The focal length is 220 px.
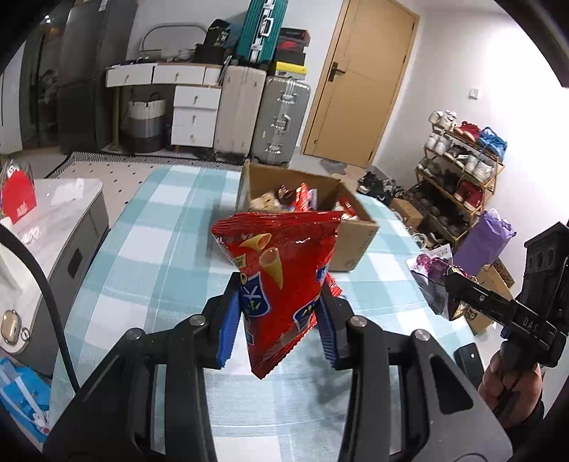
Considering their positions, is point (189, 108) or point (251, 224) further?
point (189, 108)

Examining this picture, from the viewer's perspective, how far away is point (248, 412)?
0.621 feet

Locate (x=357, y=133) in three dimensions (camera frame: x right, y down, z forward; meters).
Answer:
(0.988, -1.151, 2.459)

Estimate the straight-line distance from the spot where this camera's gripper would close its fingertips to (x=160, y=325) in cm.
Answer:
22.4

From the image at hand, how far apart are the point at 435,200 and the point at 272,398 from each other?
223.8 centimetres

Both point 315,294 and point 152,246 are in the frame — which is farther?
point 152,246

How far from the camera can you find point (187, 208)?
0.460 m

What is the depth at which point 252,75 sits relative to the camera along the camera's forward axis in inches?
59.79

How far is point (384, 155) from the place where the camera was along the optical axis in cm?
257.3

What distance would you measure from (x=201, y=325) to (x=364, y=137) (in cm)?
291.8

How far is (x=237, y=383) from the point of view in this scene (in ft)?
0.716

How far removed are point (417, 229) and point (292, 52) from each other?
6.736ft

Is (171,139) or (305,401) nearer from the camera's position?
(305,401)

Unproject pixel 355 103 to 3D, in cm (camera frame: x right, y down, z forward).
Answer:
(91.2, -144.6, 221.1)

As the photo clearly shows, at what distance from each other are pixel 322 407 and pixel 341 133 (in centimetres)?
270.2

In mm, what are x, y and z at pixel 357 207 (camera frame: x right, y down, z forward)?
(162, -39, 431)

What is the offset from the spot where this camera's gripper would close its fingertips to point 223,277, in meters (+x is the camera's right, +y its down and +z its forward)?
(-0.090, 0.049, 0.216)

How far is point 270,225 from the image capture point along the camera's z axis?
0.332 ft

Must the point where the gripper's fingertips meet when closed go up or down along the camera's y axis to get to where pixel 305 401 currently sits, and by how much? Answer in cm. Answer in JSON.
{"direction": "down", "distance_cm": 19.1}

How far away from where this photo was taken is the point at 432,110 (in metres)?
1.766

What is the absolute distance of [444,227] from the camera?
1.572m

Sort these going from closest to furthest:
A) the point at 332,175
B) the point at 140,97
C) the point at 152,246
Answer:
1. the point at 152,246
2. the point at 140,97
3. the point at 332,175

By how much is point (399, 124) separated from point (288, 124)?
5.139 ft

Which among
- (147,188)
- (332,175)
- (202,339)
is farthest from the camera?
(332,175)

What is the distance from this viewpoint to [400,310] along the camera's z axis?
0.380 meters

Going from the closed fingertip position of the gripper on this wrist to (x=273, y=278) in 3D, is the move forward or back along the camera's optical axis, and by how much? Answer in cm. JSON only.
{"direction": "back", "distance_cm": 2.8}

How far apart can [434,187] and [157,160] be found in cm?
267.7
